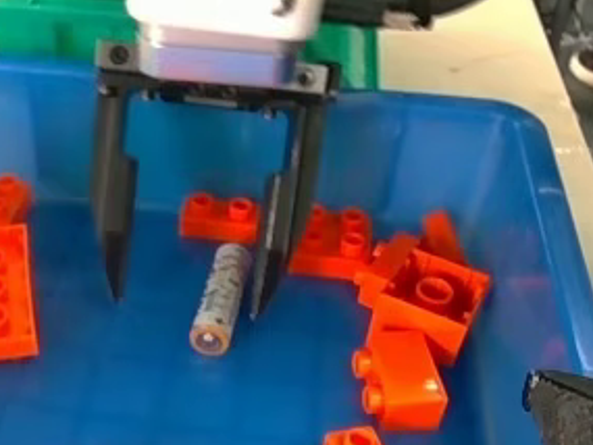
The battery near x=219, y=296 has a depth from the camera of 28.2 cm.
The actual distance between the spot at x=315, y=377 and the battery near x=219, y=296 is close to 4.3 cm.
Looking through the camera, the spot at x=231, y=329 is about 27.6 cm away.
